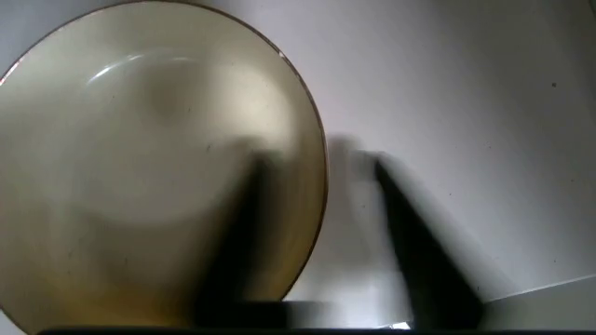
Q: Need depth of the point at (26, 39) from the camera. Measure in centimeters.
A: about 17.8 centimeters
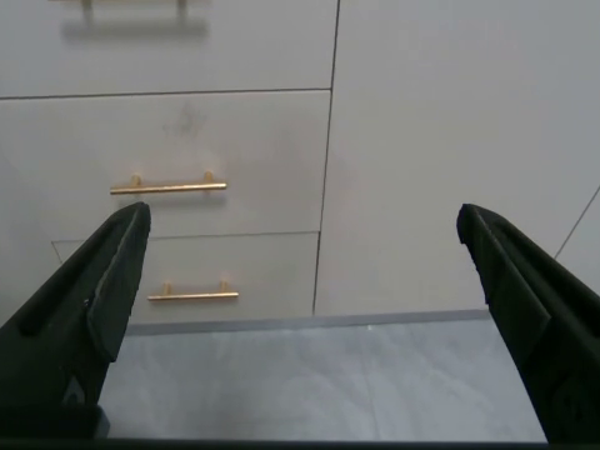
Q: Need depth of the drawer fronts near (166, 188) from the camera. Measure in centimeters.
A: about 55.5 centimeters
